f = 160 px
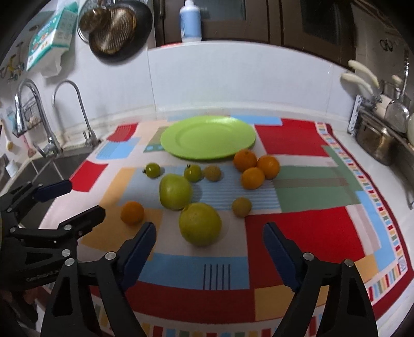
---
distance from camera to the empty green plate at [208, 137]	369 mm
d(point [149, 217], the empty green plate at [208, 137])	236 mm
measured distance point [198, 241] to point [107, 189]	210 mm
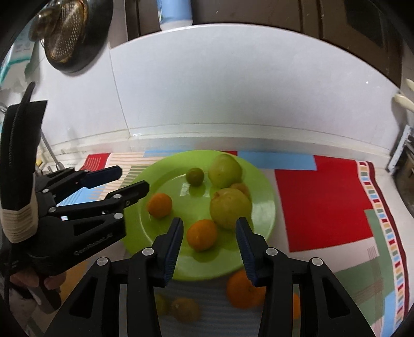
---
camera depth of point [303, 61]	175 mm
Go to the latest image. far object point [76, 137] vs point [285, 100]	point [76, 137]
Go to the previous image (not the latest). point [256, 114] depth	441 mm
